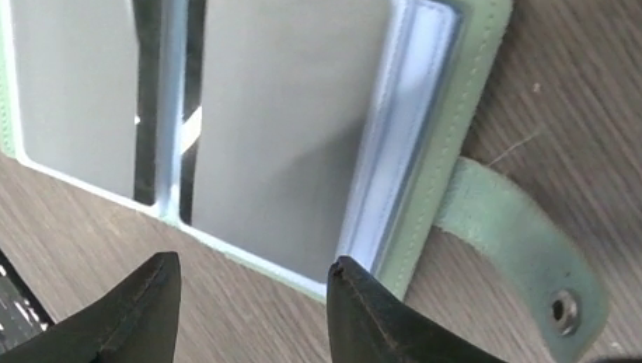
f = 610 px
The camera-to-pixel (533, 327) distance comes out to seventeen centimetres.
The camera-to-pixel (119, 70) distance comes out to seventeen centimetres.
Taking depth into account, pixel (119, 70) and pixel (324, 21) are seven centimetres apart.
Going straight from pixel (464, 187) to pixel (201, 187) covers eight centimetres.
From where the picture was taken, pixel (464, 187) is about sixteen centimetres away.
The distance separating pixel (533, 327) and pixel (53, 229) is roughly eighteen centimetres.
